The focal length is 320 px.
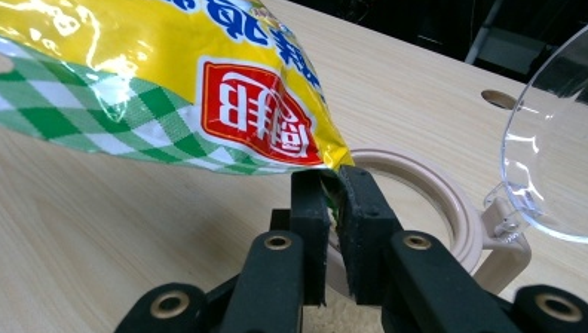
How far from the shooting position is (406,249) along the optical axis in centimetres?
6.8

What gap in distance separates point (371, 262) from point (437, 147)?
284 millimetres

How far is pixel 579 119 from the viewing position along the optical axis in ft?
0.412

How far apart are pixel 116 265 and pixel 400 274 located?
0.193 m

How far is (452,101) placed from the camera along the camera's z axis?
402mm

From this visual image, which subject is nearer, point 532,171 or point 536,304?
point 536,304

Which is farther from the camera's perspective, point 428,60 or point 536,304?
point 428,60

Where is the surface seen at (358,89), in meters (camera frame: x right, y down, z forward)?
(0.080, -0.094, 0.398)

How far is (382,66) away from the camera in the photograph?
0.456 meters

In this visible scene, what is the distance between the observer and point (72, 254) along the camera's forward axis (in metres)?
0.202

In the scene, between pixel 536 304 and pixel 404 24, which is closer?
pixel 536 304

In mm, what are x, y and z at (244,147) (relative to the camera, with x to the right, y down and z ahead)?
(-12, -5, 79)

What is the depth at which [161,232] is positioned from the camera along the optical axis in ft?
0.725

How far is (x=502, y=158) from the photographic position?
0.131 meters

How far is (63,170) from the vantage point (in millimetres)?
253

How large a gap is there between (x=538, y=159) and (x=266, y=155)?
0.384 ft

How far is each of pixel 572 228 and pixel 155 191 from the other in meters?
0.244

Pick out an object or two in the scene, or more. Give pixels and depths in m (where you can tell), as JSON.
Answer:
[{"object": "bag", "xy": [170, 75], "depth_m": 0.070}, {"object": "ring", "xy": [450, 208]}]
